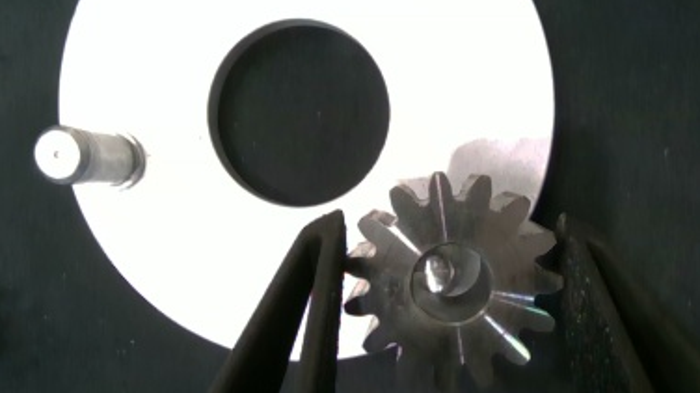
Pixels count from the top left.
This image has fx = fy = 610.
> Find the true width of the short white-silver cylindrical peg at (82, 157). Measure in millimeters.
12 mm
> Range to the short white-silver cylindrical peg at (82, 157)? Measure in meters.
0.146 m
